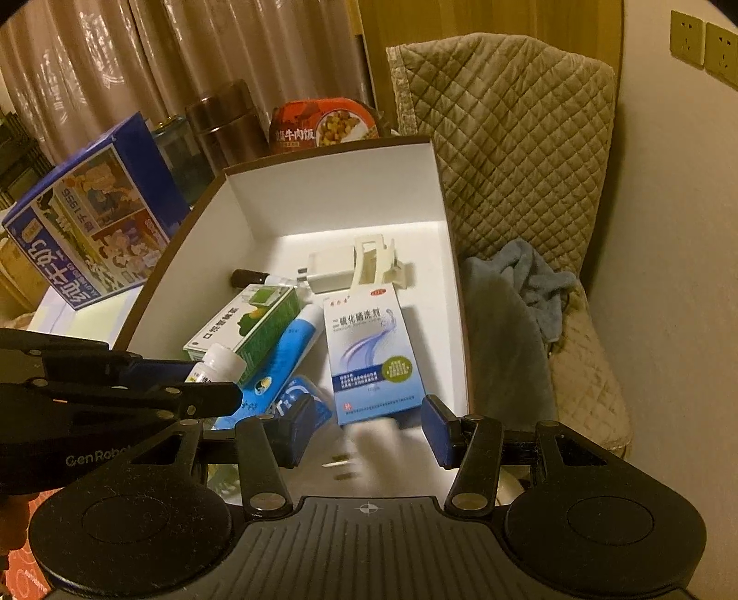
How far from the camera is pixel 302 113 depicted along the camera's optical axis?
45.9 cm

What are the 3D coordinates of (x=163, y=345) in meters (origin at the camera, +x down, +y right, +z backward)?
(0.022, -0.176, -0.262)

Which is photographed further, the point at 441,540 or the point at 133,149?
the point at 133,149

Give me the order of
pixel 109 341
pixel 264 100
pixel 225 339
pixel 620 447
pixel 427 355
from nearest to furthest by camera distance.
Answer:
pixel 225 339 < pixel 427 355 < pixel 109 341 < pixel 620 447 < pixel 264 100

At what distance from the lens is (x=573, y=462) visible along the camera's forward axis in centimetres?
7.1

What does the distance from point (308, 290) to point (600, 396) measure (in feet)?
1.832

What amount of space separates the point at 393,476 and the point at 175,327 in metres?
0.224

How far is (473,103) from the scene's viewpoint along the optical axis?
459mm

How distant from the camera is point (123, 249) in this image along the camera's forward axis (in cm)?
39.0

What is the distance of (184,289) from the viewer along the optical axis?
0.964 ft

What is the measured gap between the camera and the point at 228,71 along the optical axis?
1.099m

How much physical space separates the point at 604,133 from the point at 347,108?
1.522 feet

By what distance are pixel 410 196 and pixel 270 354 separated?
0.763 feet

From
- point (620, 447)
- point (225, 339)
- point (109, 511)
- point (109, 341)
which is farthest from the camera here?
point (620, 447)

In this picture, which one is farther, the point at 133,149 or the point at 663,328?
the point at 663,328

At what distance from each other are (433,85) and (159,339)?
0.517 m

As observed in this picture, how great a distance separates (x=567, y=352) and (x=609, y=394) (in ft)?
0.407

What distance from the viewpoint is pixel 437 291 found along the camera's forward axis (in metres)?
0.338

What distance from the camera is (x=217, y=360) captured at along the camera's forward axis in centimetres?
17.5

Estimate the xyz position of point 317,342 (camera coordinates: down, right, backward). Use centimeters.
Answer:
(2.2, -4.7, -32.3)

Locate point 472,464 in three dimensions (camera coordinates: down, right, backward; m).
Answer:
(0.032, 0.024, -0.071)

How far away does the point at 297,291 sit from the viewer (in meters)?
0.373

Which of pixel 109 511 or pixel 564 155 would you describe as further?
pixel 564 155
